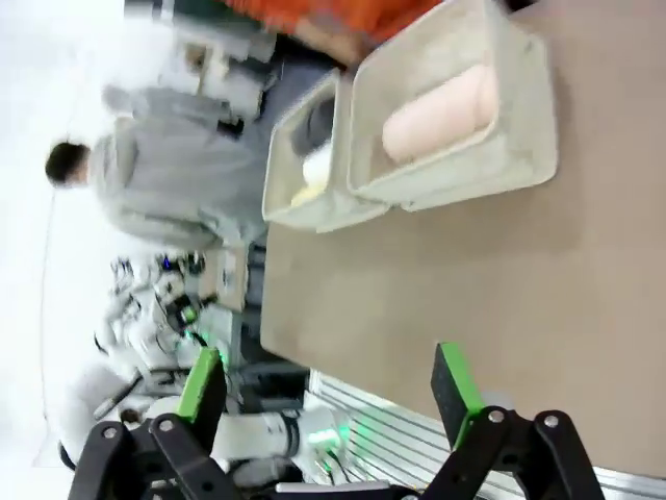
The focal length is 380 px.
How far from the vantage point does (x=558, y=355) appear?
1.189ft

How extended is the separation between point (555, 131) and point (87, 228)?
16.289ft

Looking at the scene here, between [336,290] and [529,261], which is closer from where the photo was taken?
[529,261]

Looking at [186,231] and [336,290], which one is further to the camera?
[186,231]

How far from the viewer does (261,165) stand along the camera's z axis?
1.459 metres

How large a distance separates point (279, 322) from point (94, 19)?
496.3cm

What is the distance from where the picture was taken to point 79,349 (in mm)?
3922

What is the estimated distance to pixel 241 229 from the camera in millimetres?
1477

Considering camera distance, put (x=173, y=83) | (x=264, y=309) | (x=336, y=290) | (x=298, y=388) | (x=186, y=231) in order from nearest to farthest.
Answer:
(x=336, y=290), (x=264, y=309), (x=186, y=231), (x=298, y=388), (x=173, y=83)

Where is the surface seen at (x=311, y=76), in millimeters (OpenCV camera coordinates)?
(-202, -1649, 3178)

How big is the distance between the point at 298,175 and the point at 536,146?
1.880 ft

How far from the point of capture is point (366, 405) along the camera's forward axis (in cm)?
87.0

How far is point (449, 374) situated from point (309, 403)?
3.460ft

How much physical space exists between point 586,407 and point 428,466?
1.480ft

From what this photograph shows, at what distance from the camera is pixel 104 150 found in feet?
3.569

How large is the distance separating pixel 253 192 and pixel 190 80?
128.11 inches

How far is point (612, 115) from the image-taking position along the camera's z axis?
31.9 cm

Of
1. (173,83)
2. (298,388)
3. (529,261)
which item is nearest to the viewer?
(529,261)

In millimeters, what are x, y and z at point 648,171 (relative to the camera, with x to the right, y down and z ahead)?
(326, -89, 284)

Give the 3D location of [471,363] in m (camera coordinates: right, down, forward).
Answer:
(0.184, 0.141, 0.467)

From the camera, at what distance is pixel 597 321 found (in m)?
0.327

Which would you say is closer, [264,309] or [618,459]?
[618,459]

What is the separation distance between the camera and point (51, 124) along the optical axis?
371.4 cm
